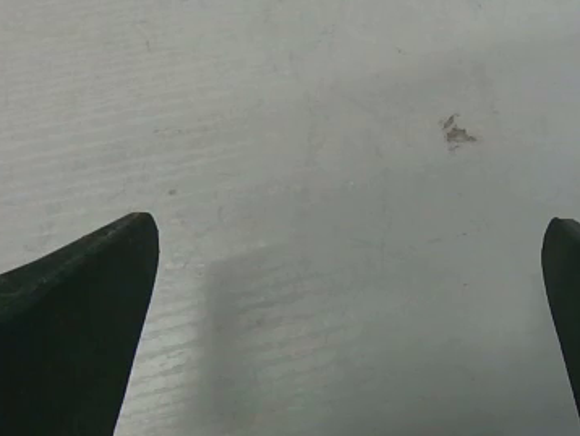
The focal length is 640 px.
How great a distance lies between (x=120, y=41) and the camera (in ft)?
0.706

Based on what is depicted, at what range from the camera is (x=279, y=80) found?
0.207 m

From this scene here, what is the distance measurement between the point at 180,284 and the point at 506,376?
0.097 meters

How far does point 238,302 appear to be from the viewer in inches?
7.49

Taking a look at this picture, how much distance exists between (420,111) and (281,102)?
45mm

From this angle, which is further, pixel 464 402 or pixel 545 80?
pixel 545 80

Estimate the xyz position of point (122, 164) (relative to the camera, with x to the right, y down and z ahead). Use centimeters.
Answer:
(-5.2, -1.7, 20.4)

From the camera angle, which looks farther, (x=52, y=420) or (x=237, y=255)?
(x=237, y=255)

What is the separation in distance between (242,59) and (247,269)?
7.0cm

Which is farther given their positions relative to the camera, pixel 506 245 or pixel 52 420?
pixel 506 245

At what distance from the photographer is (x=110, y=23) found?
217 mm

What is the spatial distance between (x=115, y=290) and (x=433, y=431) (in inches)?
3.80

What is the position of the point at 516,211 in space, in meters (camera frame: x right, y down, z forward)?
(0.069, -0.002, 0.189)

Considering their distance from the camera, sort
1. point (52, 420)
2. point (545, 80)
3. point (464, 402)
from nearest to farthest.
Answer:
point (52, 420)
point (464, 402)
point (545, 80)

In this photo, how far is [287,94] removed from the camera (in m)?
0.205

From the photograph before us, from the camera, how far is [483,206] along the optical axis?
190mm

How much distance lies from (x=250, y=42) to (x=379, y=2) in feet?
0.152

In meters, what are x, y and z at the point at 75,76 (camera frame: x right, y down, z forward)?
(-0.070, -0.046, 0.213)

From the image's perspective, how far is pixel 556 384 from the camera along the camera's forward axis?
17.6cm

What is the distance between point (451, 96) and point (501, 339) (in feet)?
0.252

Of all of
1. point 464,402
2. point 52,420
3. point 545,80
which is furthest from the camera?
point 545,80

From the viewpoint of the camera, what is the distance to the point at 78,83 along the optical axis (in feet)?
0.698

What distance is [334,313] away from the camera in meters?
0.187
